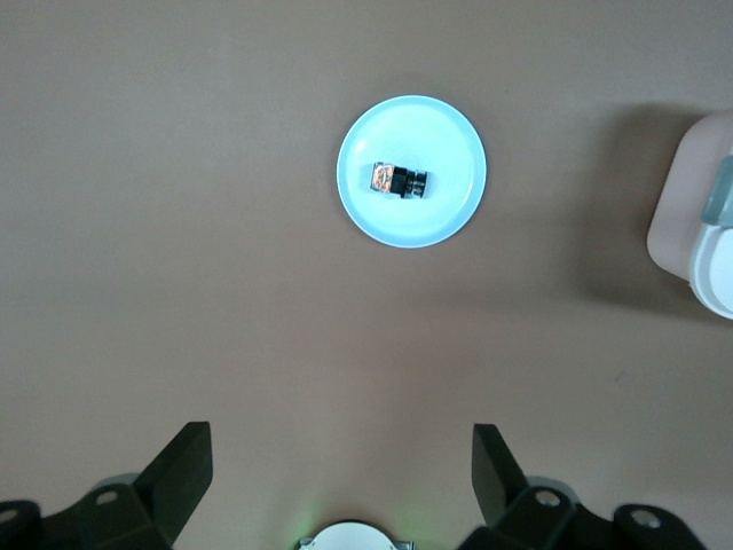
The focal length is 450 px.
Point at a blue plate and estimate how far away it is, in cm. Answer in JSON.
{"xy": [414, 132], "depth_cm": 55.3}
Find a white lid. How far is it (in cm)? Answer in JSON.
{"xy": [711, 266], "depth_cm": 43.0}
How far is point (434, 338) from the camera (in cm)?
62.8
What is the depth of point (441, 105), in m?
0.534
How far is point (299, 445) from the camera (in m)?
0.683
